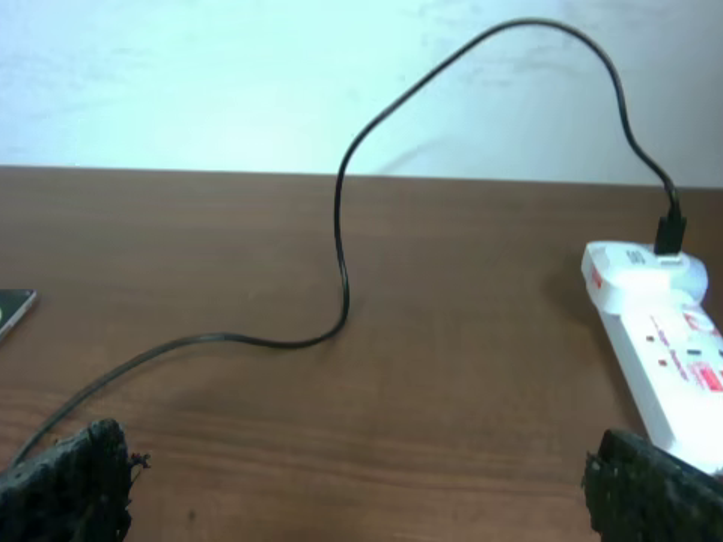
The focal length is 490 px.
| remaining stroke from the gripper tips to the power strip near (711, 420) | 13.0 centimeters |
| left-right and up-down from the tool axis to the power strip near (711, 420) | right by 18.3 centimeters, down by 10.9 centimeters |
